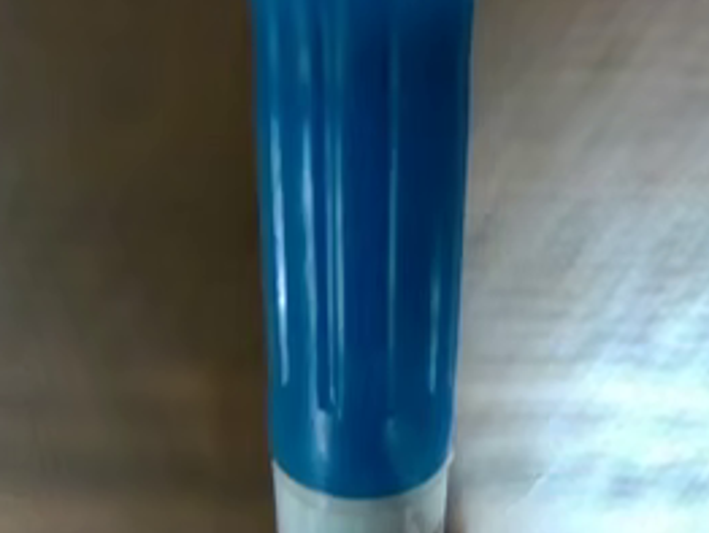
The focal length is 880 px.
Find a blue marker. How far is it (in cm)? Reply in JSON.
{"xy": [361, 4], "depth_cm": 5.5}
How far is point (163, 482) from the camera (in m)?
0.090
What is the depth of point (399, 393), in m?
0.068
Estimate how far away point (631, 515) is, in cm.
9.3
